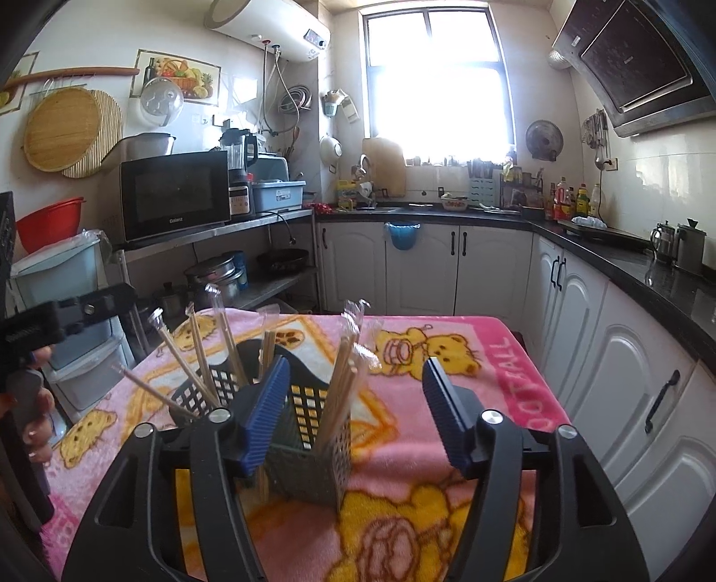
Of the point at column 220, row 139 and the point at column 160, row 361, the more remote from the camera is the point at column 220, row 139.
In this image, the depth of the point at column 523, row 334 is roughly 1317 mm.
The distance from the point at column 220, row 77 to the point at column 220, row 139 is 620 mm.
